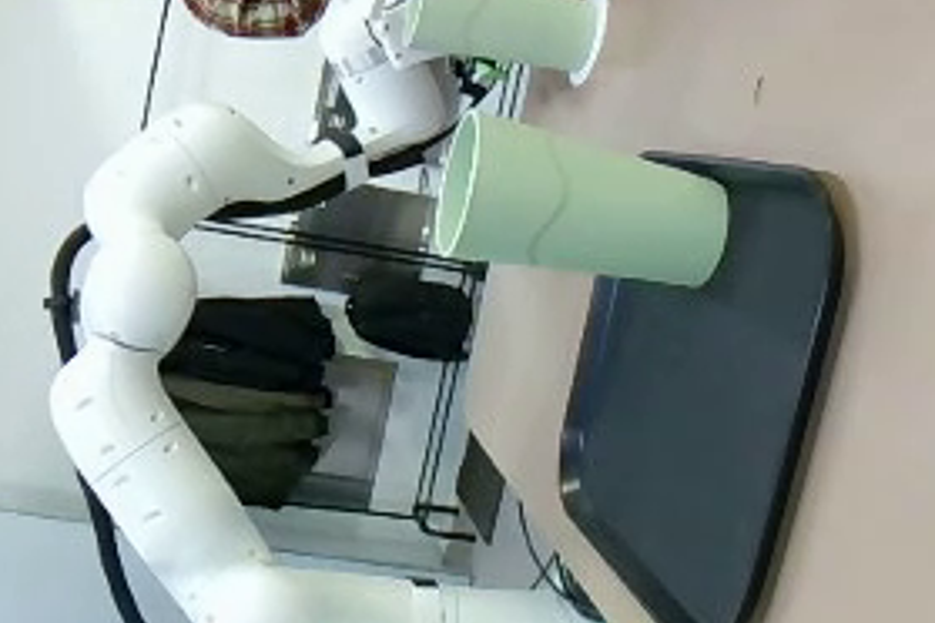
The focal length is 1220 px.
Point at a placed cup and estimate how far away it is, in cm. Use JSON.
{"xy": [534, 195], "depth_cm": 65.0}
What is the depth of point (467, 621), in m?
1.148
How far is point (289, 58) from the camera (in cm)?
415.9
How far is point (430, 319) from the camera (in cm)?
452.8
